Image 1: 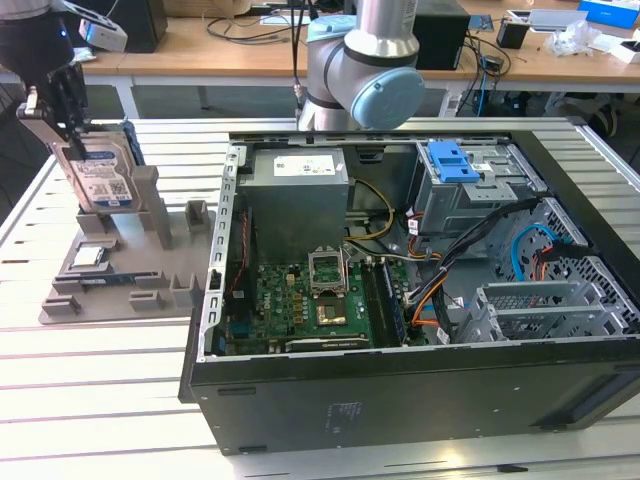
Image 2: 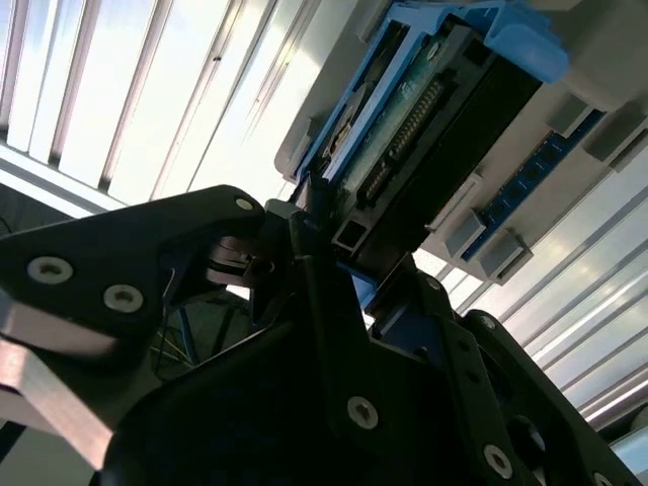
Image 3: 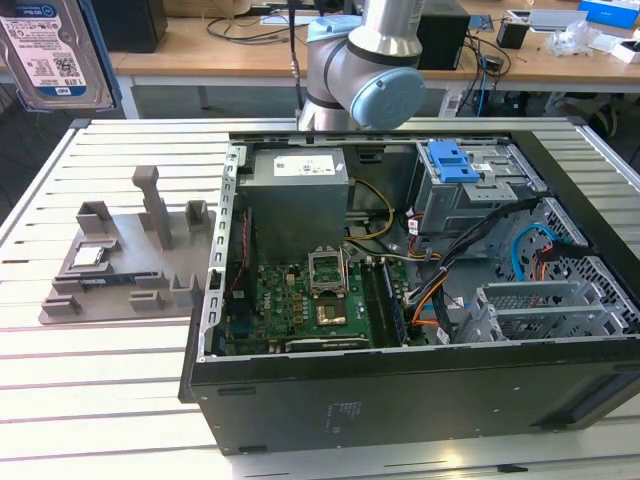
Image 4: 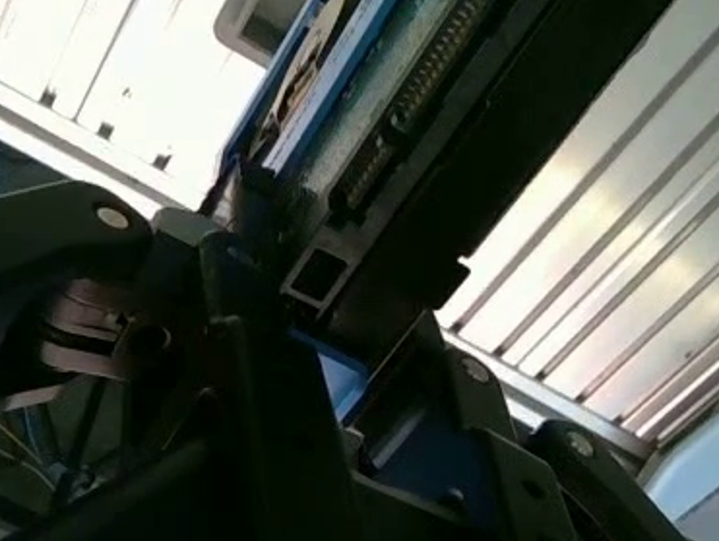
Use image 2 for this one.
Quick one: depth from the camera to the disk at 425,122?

104 millimetres.

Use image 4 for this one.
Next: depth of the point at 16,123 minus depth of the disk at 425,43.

359 millimetres.

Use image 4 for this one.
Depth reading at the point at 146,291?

113 millimetres.

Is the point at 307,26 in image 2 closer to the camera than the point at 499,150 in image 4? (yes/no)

No.

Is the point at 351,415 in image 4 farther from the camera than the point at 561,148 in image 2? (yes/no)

No.

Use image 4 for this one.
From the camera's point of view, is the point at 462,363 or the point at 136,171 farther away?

The point at 136,171.

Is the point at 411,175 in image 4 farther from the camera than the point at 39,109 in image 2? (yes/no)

No.

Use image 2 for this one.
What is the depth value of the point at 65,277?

68 millimetres.

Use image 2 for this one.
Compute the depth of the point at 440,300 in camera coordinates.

121 millimetres.

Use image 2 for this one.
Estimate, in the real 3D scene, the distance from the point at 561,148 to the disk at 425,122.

202 millimetres.

